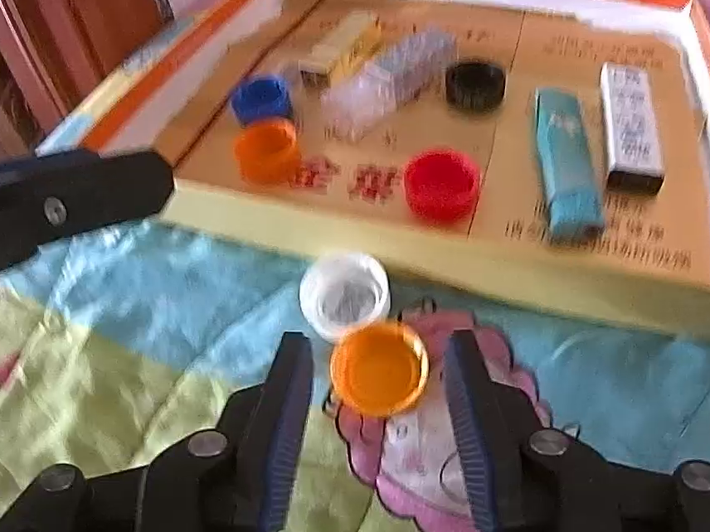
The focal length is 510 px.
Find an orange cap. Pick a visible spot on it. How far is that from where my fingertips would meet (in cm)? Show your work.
Where the fingertips would meet: pixel (387, 354), depth: about 12.9 cm
Orange cap: pixel (380, 362), depth: about 15.9 cm
Ahead = object depth - fingertip depth = 15.9 - 12.9 = 3.0 cm
Right of the fingertips: about -0.2 cm
Down from the fingertips: about 1.1 cm
Straight-line distance = sqrt(ahead^2 + right^2 + down^2) = sqrt(3.0^2 + (-0.2)^2 + 1.1^2) = 3.2 cm
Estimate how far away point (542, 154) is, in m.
0.21
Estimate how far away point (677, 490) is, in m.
0.06
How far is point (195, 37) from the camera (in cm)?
28.4
